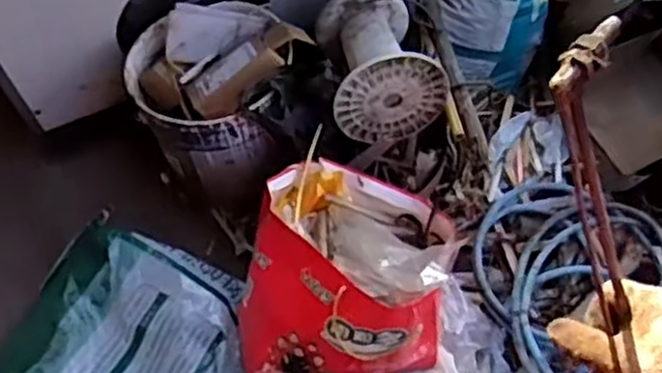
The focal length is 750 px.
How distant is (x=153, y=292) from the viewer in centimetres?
143.4

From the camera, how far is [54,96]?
153.8 cm

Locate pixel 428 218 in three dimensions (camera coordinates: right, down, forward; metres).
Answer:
(0.167, 0.053, 1.272)

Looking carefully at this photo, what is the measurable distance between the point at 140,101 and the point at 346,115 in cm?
38.2

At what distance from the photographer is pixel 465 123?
4.655ft

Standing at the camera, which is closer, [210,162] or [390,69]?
[390,69]

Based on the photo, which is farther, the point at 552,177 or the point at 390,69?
the point at 552,177

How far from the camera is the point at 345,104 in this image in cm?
138.7

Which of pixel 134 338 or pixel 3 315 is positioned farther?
pixel 3 315

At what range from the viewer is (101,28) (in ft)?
4.729

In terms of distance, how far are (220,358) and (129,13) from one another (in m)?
0.660

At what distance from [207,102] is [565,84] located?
3.393 feet

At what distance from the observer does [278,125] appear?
136.9 centimetres

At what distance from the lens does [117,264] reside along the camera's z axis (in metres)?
1.453

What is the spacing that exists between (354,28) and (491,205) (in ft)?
1.529

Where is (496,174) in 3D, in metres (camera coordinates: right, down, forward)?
(0.352, -0.026, 1.568)

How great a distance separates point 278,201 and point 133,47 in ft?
1.461

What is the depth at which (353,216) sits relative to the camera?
4.314ft

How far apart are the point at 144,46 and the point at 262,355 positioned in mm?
614

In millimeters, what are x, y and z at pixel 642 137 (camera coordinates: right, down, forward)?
(767, -118, 1772)

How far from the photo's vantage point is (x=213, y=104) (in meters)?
1.384
